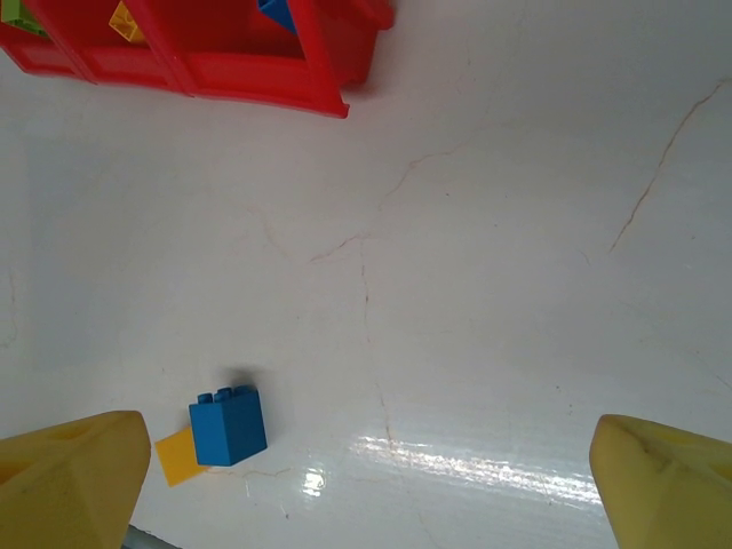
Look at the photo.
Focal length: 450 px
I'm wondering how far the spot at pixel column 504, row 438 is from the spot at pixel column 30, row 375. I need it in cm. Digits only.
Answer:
50.2
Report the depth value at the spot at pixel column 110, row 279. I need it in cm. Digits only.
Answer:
38.9
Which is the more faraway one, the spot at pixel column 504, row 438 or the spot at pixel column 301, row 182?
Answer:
spot at pixel column 301, row 182
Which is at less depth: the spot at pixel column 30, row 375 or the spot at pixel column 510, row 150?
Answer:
spot at pixel column 510, row 150
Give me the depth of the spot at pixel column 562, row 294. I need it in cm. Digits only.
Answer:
19.7
